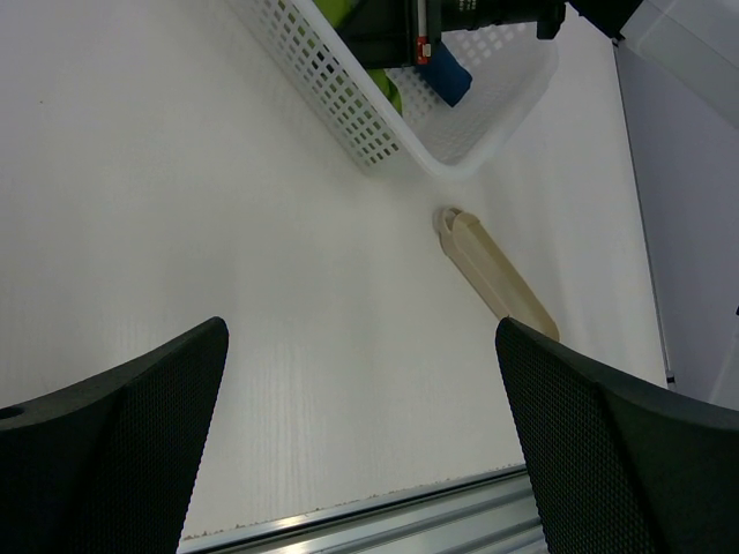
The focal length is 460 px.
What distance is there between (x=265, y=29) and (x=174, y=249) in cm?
19.2

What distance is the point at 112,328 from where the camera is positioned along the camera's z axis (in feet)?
0.924

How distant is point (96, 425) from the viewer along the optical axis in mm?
80

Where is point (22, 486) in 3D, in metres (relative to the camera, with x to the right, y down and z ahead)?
(-0.049, 0.029, 0.063)

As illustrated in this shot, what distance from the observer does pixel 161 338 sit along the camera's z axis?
29.6 cm

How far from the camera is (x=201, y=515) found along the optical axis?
11.38 inches

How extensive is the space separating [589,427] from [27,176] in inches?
12.75

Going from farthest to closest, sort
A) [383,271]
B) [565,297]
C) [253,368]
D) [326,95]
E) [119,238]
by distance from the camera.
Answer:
[565,297] > [383,271] > [326,95] > [253,368] > [119,238]

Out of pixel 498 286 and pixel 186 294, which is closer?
pixel 186 294

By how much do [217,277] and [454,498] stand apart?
281 millimetres

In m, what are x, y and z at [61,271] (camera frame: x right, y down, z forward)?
(-0.187, -0.005, 0.272)

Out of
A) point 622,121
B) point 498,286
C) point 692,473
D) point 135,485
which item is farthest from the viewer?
point 622,121

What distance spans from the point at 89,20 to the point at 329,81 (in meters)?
0.169

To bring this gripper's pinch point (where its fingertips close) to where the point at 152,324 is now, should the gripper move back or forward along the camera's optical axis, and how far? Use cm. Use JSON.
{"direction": "forward", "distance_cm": 14.5}

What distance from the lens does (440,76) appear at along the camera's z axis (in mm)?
466

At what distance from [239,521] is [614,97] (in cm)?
81.3

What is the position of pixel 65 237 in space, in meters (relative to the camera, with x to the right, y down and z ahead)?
(-0.188, -0.026, 0.277)

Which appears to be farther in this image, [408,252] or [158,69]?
[408,252]

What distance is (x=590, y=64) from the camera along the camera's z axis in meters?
0.721

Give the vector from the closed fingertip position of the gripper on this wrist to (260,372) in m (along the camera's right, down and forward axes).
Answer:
(-0.077, 0.049, 0.179)

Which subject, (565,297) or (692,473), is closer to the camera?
(692,473)

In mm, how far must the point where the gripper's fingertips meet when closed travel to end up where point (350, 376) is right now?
229

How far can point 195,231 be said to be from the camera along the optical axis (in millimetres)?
321

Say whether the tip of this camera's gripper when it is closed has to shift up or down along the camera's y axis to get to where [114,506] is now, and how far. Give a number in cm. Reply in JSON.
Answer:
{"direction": "down", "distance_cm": 2.5}

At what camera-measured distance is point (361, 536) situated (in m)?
0.346

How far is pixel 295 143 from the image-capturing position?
38.1cm

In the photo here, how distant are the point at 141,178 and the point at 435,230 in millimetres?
267
